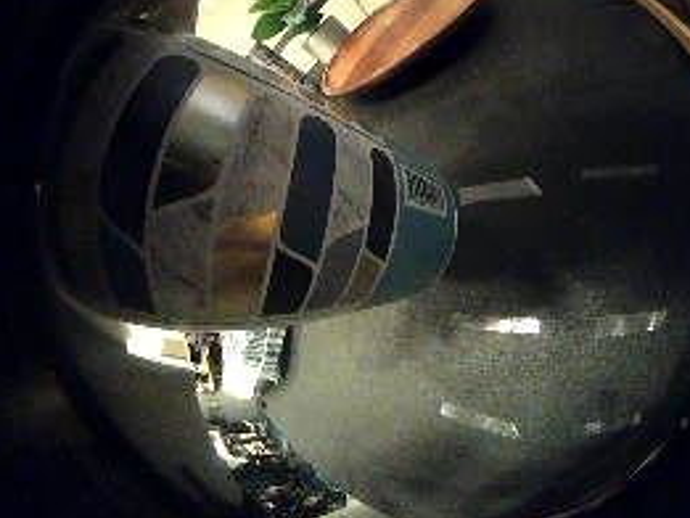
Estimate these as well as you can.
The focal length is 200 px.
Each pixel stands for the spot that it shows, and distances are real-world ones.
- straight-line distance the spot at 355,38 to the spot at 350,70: 4 inches
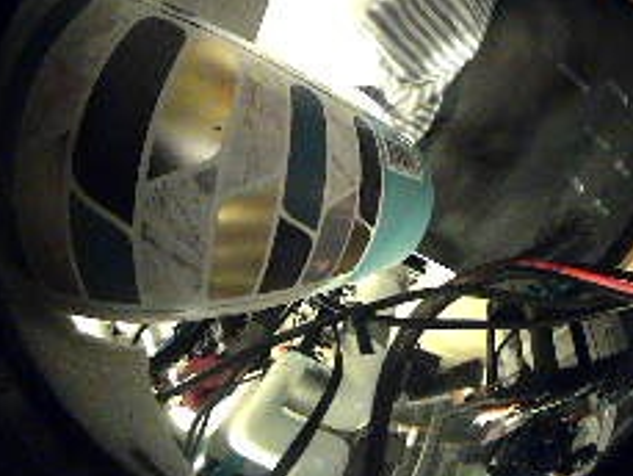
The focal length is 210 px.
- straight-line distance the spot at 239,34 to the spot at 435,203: 16 inches
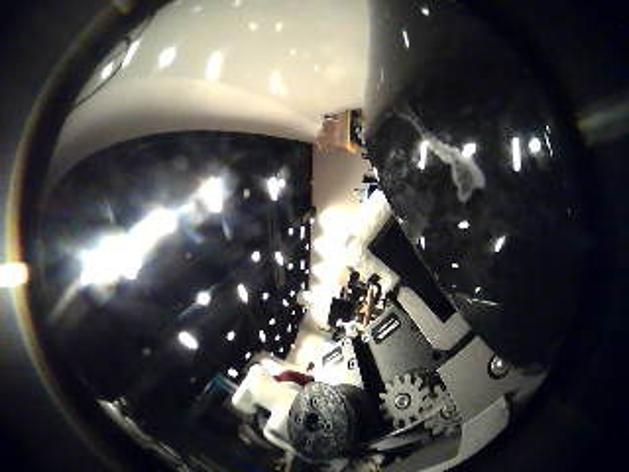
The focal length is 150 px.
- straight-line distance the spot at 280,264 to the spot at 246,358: 151 inches
